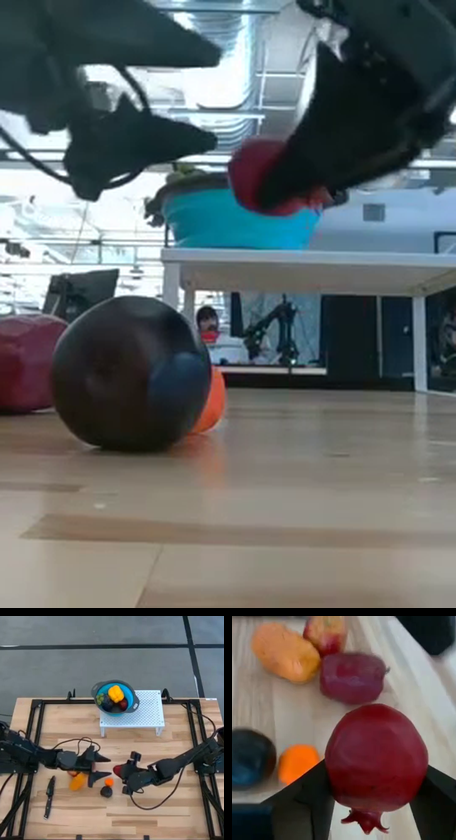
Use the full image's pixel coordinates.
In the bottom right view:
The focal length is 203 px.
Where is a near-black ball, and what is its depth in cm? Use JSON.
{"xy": [241, 758], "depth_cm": 16.4}
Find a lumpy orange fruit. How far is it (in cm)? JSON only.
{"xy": [285, 651], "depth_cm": 24.1}
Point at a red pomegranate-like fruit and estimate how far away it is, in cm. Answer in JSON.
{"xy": [377, 759], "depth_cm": 7.4}
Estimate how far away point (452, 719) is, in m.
0.296
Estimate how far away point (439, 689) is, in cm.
32.4
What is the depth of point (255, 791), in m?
0.198
